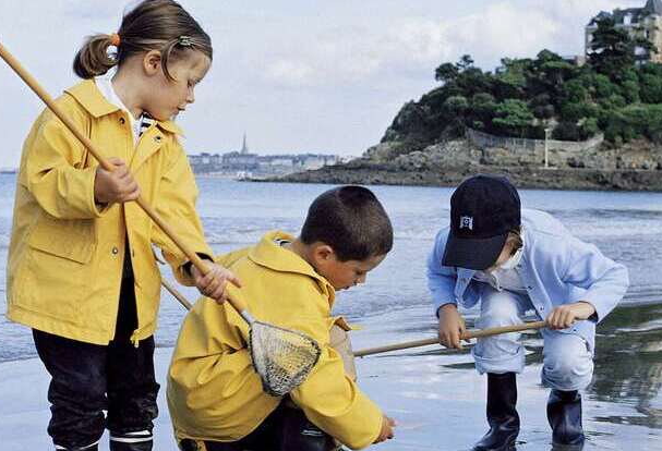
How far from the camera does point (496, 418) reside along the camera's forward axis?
12.5ft

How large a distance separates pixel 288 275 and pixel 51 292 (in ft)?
2.03

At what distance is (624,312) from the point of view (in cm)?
749

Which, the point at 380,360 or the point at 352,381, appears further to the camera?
the point at 380,360

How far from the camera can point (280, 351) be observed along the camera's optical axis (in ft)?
9.21

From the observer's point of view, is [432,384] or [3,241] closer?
[432,384]

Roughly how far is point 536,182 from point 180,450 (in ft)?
216

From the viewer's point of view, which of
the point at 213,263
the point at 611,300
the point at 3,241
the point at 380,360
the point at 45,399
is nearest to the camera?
the point at 213,263

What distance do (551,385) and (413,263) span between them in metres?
7.66

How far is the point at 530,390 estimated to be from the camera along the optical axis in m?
4.72

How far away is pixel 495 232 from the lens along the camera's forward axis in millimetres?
3637

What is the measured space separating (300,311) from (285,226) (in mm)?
18617

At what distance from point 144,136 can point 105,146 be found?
11 cm

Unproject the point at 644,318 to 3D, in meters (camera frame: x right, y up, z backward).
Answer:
(1.91, -0.57, -7.14)

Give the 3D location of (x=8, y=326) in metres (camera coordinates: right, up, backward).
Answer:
(-1.79, -0.56, -6.54)

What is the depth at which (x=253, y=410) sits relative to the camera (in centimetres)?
310

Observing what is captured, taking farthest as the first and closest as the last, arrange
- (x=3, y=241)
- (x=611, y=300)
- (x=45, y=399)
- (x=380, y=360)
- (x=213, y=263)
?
(x=3, y=241) → (x=380, y=360) → (x=45, y=399) → (x=611, y=300) → (x=213, y=263)

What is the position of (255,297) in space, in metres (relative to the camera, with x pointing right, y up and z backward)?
(-0.19, -0.19, -3.03)

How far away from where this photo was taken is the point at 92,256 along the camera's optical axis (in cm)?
278

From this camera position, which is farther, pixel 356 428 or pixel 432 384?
pixel 432 384

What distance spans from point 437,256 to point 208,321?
1164 mm

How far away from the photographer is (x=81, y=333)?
2746mm

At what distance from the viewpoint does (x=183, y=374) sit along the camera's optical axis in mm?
3078
